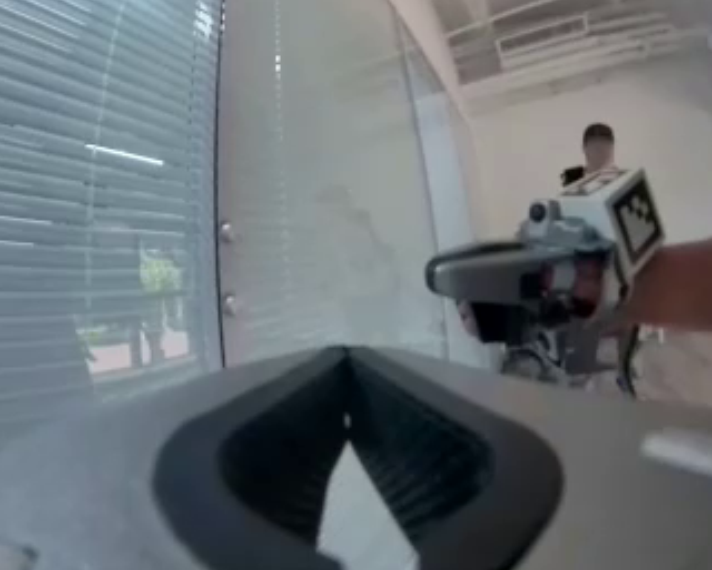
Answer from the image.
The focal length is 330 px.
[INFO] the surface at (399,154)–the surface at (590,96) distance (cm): 301.9
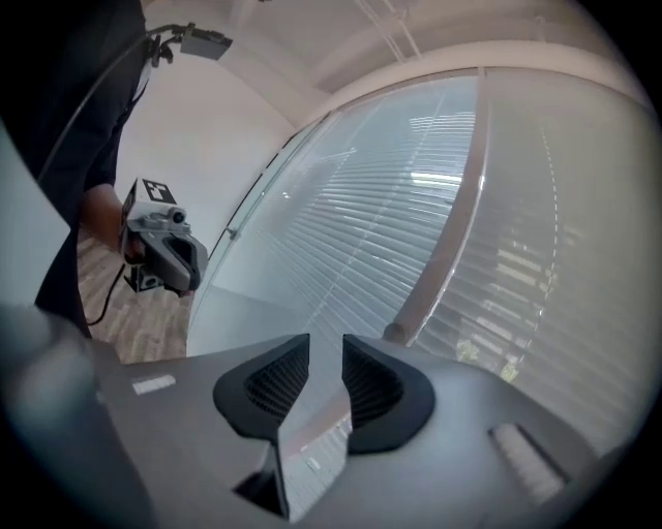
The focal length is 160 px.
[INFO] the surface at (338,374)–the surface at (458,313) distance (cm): 20.2
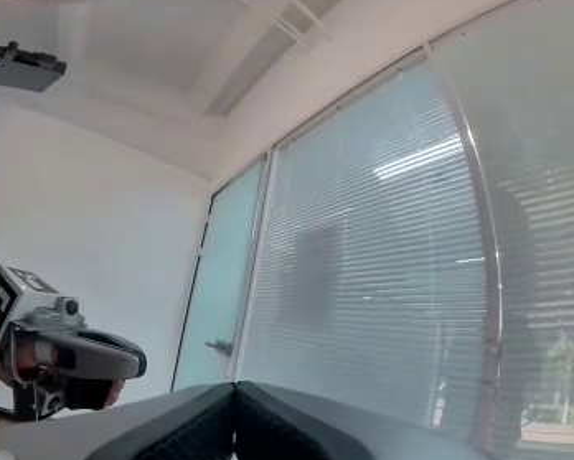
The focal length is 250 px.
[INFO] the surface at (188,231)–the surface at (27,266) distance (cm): 127.6
